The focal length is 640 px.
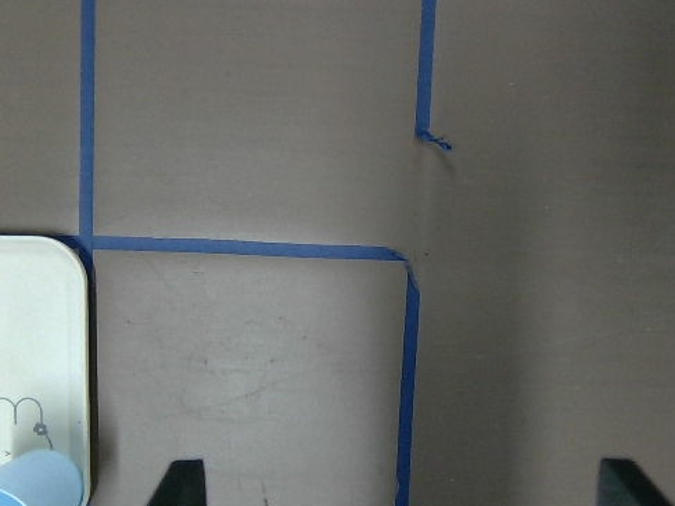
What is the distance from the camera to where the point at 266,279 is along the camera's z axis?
1.548ft

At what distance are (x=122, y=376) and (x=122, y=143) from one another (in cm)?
17.2

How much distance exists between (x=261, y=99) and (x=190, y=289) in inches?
5.80

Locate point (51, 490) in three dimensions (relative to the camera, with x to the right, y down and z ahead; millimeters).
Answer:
(-192, 159, 442)

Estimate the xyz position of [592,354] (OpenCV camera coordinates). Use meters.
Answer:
(0.188, 0.075, 0.468)

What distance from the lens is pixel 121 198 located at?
470 millimetres

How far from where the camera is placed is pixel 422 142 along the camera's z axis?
456mm

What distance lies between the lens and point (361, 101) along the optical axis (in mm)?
455

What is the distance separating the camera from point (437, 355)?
1.551 ft

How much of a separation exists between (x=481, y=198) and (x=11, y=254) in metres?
0.344

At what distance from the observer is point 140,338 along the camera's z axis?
48.1cm

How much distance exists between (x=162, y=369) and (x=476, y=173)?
0.271 m

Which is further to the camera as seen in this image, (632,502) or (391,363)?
(391,363)

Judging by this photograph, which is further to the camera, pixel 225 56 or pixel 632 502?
pixel 225 56

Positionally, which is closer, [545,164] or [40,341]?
[545,164]

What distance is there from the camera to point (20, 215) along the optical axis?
47.4 centimetres

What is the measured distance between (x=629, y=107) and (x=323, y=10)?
22.8 cm

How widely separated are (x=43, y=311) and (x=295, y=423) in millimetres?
203

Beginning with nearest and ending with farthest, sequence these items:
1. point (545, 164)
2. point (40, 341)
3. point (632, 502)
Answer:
point (632, 502)
point (545, 164)
point (40, 341)

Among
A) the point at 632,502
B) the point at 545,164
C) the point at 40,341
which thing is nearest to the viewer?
the point at 632,502

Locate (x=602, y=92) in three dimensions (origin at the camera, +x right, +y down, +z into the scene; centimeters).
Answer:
(18.8, -11.4, 44.7)

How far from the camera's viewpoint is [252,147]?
0.462 metres

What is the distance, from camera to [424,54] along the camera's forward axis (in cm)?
44.9
